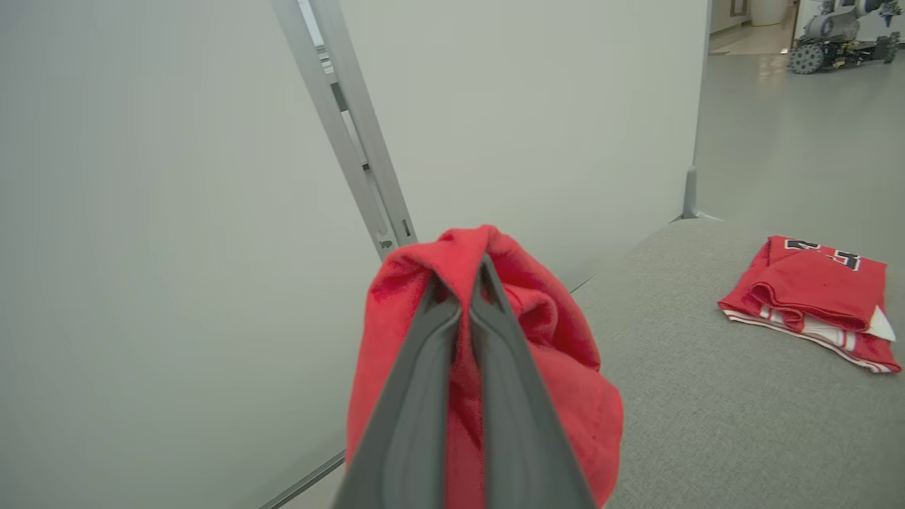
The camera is 373 millimetres above the floor.
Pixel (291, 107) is 357 millimetres above the floor.
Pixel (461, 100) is 297 millimetres above the floor.
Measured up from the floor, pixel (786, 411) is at 0 millimetres.
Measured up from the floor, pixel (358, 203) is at 191 millimetres.
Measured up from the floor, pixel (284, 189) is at 254 millimetres.
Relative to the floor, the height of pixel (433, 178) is 182 millimetres.
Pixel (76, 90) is 440 millimetres above the floor.
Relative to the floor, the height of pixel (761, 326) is 0 millimetres.
